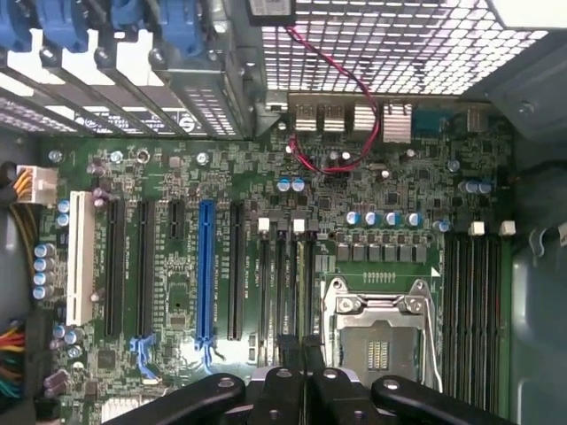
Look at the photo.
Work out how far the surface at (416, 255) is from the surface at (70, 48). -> About 21.4 cm.
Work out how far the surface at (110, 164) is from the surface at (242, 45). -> About 13.9 cm.
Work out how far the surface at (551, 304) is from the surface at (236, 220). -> About 19.8 cm.
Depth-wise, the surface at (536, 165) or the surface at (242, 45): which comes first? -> The surface at (242, 45).
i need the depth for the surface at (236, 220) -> About 22.7 cm.
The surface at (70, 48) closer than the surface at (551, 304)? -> Yes.
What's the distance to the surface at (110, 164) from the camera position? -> About 23.6 cm.
